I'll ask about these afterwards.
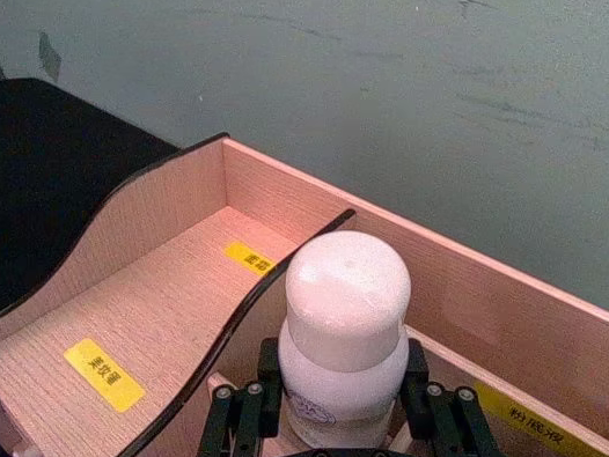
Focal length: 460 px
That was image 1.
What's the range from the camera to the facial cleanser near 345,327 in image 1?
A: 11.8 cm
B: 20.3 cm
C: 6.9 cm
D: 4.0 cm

A

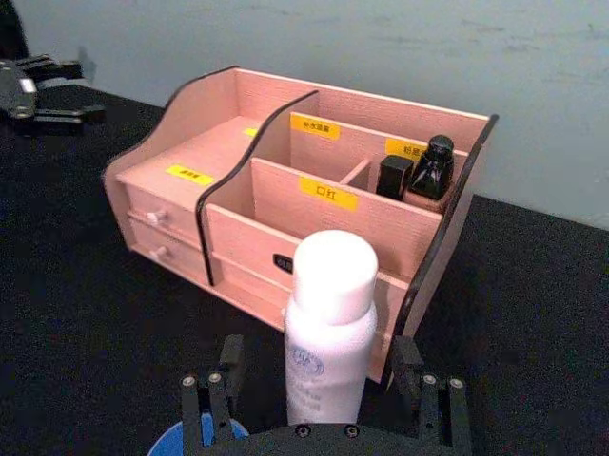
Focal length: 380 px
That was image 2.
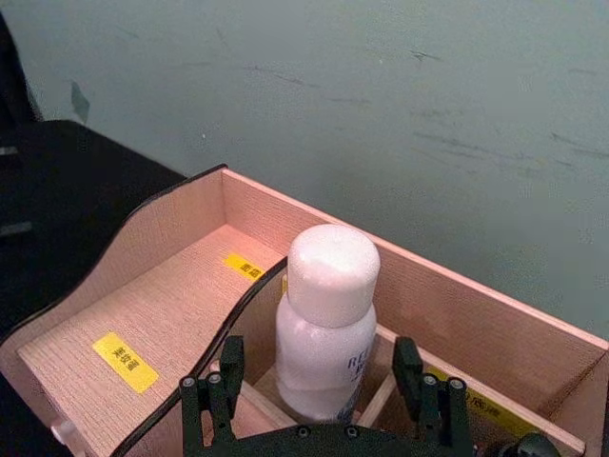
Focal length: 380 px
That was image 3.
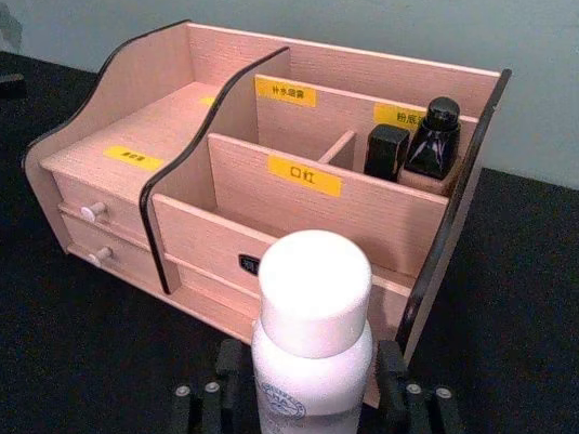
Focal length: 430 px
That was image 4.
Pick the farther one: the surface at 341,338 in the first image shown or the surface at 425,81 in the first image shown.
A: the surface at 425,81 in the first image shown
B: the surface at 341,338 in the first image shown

A

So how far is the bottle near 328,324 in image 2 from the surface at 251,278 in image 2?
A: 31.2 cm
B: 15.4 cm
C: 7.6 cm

B

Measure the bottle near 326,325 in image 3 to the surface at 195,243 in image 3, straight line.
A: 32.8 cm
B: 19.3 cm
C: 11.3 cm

B

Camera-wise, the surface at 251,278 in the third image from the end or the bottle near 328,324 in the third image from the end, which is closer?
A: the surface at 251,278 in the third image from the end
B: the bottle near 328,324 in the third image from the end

B

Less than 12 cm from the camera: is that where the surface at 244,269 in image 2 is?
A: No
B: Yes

A

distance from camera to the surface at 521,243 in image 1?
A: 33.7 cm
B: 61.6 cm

A

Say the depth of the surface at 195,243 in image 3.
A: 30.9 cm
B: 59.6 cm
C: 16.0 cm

A

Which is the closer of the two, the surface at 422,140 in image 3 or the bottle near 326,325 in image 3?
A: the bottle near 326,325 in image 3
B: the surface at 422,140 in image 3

A

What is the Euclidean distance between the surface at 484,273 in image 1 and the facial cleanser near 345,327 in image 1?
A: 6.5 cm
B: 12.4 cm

B

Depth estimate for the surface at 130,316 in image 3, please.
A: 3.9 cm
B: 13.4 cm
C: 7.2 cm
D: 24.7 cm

D

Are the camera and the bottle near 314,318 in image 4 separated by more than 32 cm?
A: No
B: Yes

A

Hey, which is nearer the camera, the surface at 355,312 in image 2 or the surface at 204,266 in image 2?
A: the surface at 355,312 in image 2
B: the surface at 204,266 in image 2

A

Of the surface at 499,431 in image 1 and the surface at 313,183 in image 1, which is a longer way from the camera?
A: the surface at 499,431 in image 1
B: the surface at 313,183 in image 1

B

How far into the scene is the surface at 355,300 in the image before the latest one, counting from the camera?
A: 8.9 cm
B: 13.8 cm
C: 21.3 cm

B

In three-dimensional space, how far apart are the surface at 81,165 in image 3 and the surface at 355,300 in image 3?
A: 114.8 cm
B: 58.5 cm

B

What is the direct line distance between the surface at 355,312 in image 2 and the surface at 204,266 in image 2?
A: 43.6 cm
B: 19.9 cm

B

